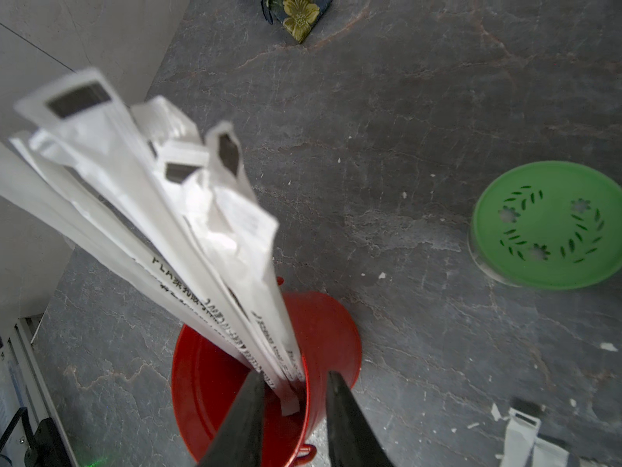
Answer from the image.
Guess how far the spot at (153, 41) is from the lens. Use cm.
about 47.6 cm

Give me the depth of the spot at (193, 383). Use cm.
about 16.8 cm

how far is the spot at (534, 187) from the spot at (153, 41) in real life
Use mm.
about 615 mm

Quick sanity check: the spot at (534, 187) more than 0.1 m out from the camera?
yes

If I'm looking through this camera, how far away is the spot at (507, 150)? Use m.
about 0.208 m

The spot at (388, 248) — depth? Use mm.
about 230 mm

